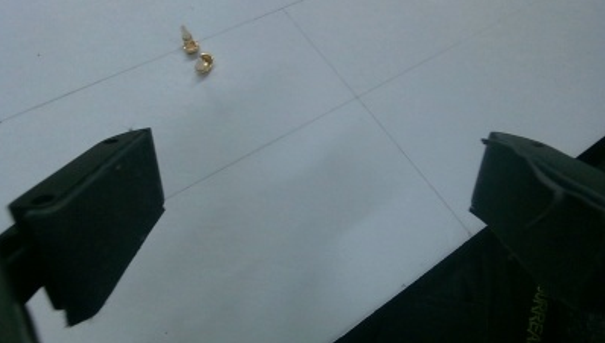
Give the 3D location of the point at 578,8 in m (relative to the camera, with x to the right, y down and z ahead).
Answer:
(0.218, -0.129, 0.265)

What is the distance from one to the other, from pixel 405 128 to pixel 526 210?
5.54 inches

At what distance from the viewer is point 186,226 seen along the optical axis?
0.562 ft

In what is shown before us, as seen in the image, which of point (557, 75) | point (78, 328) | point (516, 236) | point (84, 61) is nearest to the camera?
point (516, 236)

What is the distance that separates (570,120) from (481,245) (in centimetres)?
11.5

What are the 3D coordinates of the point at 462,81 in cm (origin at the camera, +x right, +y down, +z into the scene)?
(10.9, -6.1, 22.6)

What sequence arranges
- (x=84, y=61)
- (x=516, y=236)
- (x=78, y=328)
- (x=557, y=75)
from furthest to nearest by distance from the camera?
(x=557, y=75), (x=84, y=61), (x=78, y=328), (x=516, y=236)

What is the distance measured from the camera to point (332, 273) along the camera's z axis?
0.550ft

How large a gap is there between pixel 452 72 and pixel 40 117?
0.263 m

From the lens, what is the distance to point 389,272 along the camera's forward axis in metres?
0.170

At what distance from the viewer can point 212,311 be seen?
156 millimetres

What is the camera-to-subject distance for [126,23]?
0.225 metres

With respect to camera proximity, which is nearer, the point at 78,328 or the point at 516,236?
the point at 516,236

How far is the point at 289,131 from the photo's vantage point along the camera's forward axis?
0.656ft

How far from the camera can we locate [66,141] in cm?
18.5

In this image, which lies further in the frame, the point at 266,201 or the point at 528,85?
the point at 528,85

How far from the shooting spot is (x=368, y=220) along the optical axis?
7.11 inches

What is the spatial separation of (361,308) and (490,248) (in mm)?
80

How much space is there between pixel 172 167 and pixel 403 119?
143 millimetres

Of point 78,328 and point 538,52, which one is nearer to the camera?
point 78,328

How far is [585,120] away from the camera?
22.0 cm

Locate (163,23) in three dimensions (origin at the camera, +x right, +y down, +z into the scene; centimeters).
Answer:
(-9.7, -10.3, 22.8)

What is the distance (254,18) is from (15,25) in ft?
0.525
